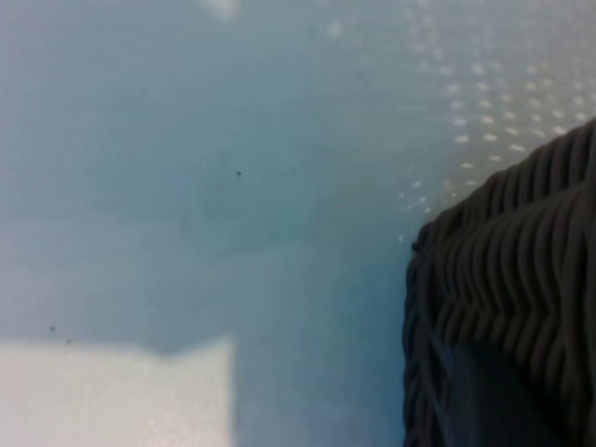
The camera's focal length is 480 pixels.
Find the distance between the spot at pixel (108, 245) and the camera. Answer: Roughly 0.125 meters from the viewpoint.
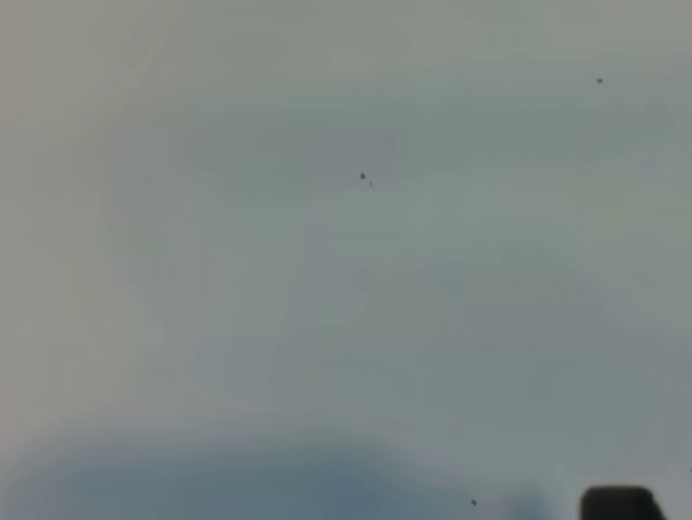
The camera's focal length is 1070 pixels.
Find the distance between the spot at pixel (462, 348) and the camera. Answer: Roughly 0.321 meters from the viewpoint.
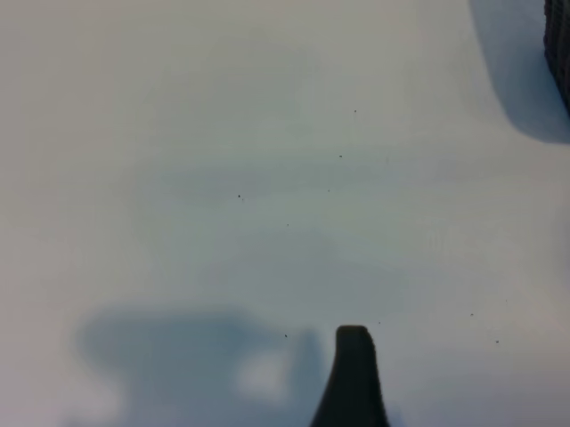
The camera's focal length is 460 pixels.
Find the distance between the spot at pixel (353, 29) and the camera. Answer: Roughly 0.439 meters from the viewpoint.
